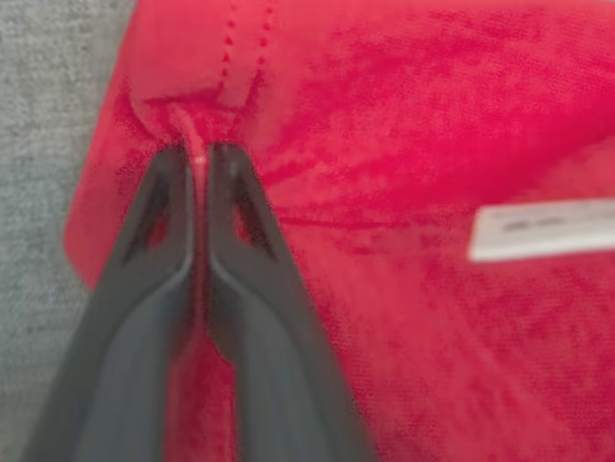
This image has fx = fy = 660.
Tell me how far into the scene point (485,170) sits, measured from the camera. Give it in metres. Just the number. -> 0.115
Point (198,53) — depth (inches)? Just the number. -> 3.9
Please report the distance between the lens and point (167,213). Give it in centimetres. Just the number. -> 8.8
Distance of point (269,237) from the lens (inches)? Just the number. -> 3.3
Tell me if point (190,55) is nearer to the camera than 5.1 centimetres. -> no
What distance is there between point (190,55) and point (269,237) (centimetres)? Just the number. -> 3.4
